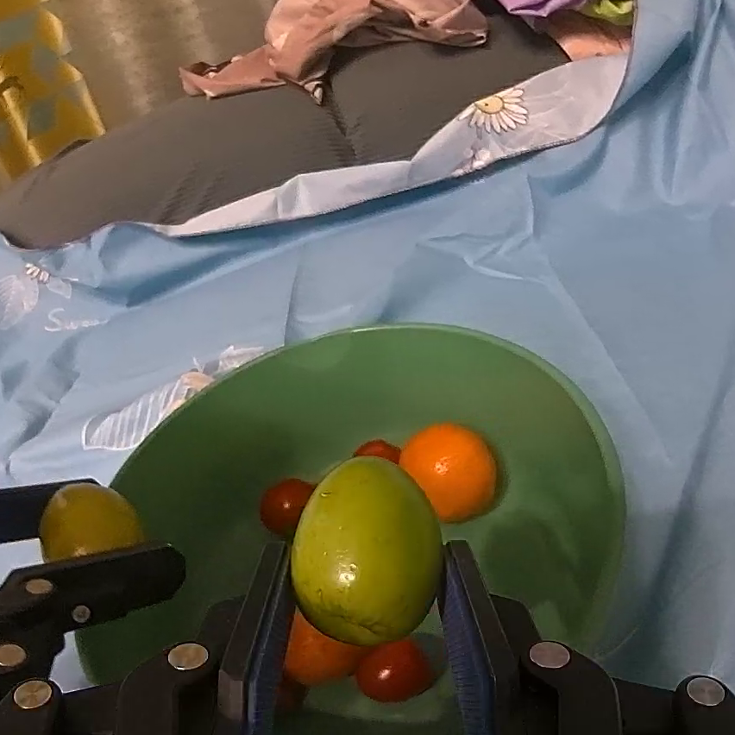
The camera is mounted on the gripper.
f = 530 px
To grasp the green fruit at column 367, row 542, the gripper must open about 31 mm.
